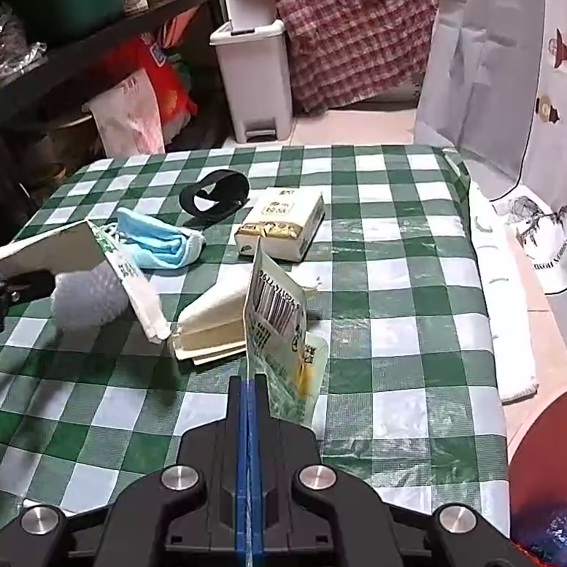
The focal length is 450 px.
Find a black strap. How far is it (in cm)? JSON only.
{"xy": [223, 187], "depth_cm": 40.6}
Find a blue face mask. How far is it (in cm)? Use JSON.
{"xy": [155, 243], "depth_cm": 36.8}
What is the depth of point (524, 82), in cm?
73.1
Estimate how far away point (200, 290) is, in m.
0.343
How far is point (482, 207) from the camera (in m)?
0.839
